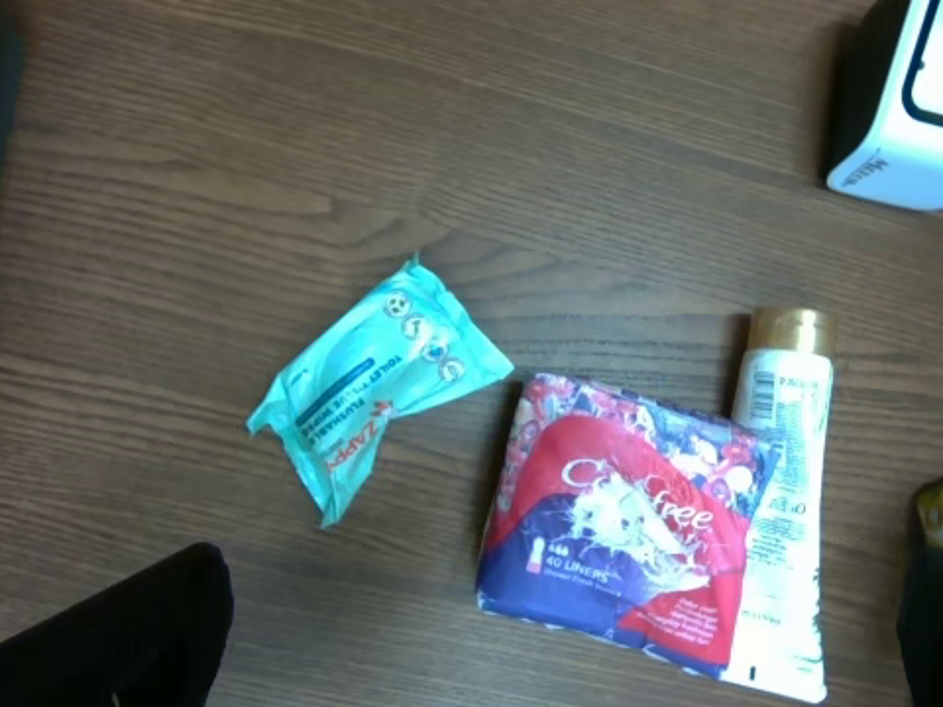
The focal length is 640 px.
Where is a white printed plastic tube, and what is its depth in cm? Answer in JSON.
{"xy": [788, 370], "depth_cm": 34.0}
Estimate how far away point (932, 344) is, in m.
0.41
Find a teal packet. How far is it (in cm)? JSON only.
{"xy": [403, 356], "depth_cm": 33.0}
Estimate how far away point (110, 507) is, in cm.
32.7
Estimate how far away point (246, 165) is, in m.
0.35
